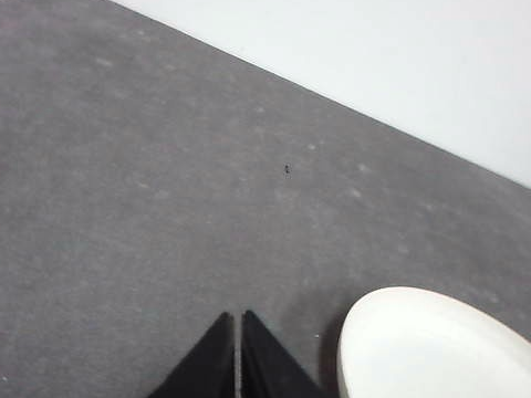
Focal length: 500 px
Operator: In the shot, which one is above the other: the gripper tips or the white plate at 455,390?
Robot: the gripper tips
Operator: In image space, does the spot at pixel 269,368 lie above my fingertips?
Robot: no
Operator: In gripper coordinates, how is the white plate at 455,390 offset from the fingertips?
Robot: 13.7 centimeters right, 15.2 centimeters down, 15.6 centimeters forward
